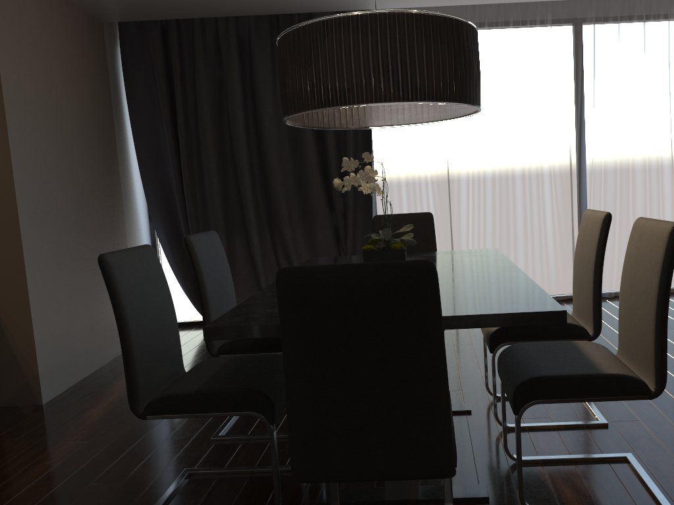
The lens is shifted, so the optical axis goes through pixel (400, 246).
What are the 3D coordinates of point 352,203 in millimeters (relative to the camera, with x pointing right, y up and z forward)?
(-406, 365, 4884)

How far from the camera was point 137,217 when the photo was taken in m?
4.80

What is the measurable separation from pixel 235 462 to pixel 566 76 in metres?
4.14

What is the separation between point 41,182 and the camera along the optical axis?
3.46 metres

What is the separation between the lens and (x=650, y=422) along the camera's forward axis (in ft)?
8.62

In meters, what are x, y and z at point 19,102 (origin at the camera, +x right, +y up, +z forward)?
(-2.17, 0.82, 3.29)

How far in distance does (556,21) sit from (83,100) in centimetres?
380

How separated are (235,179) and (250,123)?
0.48 m

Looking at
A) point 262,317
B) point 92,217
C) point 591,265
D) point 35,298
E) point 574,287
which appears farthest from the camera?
point 92,217

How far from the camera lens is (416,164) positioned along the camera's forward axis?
16.7 feet

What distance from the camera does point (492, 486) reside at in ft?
7.08

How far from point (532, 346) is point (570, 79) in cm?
352

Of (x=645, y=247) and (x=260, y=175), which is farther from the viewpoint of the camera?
(x=260, y=175)

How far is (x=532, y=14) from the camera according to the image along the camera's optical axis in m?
4.98

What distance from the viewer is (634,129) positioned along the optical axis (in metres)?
5.17

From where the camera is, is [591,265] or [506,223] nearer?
[591,265]

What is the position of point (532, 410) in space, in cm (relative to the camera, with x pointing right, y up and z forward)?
(64, -80, 284)

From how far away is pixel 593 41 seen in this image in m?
5.00

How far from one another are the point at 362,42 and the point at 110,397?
2.66 meters

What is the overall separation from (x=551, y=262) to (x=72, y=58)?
13.3 ft

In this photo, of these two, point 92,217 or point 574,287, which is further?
point 92,217

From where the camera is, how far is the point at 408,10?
6.39 feet

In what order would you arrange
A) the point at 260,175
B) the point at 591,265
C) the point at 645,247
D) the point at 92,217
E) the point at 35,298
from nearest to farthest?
the point at 645,247
the point at 591,265
the point at 35,298
the point at 92,217
the point at 260,175
